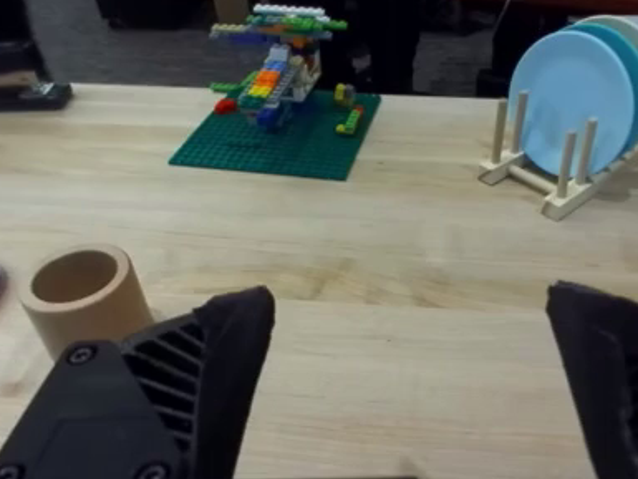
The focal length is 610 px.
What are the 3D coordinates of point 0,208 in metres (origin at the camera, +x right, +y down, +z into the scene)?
(-0.251, -0.025, 0.526)

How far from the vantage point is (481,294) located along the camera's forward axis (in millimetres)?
398

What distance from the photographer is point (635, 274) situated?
1.309 ft

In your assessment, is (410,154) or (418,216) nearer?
(418,216)

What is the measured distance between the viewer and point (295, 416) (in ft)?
1.110

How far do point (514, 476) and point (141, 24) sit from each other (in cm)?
317.6

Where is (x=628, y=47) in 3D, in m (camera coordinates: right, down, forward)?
(0.227, -0.142, 0.421)

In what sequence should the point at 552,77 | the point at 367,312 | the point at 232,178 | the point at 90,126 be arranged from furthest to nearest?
the point at 90,126
the point at 232,178
the point at 552,77
the point at 367,312

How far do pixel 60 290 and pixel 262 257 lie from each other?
0.428 feet

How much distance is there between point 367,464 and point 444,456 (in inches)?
1.61

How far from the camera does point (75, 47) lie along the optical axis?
2.843 m

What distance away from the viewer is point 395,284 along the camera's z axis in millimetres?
413

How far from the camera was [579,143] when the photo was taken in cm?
45.8

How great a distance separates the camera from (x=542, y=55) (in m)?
0.461

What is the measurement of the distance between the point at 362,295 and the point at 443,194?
0.134m

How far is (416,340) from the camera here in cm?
37.2

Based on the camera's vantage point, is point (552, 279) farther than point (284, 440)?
Yes

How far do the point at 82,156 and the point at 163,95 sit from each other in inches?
5.03

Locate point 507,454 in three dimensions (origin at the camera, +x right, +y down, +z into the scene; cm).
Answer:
(9.8, 11.3, 30.4)

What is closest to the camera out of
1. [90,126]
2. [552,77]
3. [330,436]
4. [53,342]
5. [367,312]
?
[330,436]

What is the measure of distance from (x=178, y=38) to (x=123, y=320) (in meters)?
2.709

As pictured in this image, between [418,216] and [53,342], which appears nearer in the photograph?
[53,342]

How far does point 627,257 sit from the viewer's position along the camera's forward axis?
1.352ft
